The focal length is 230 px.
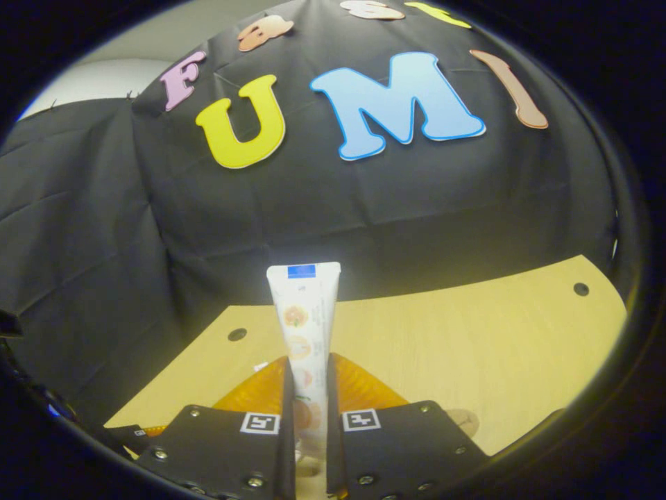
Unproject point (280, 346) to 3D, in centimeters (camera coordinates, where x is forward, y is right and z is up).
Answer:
(40.7, -10.3, -22.6)

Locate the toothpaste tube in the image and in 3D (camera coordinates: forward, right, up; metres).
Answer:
(305, 326), at (0.111, -0.014, -0.046)

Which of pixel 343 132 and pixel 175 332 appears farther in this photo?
pixel 175 332

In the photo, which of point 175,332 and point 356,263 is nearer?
point 356,263

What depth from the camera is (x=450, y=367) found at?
0.852 ft

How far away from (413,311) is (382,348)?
119 mm

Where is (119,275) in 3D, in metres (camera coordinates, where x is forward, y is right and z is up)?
(0.521, -0.768, -0.099)

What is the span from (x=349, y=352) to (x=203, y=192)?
2.194 feet

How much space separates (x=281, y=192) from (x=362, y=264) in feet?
1.000

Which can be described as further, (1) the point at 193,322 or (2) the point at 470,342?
(1) the point at 193,322

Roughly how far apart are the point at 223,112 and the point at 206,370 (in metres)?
0.802

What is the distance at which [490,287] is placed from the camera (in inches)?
16.15

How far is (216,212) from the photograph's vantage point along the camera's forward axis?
627mm

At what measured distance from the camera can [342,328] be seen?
0.429 metres

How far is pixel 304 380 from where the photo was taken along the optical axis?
0.115 meters

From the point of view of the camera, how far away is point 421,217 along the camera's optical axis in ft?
1.590

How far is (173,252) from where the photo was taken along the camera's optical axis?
735 mm

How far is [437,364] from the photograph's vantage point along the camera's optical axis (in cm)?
27.4
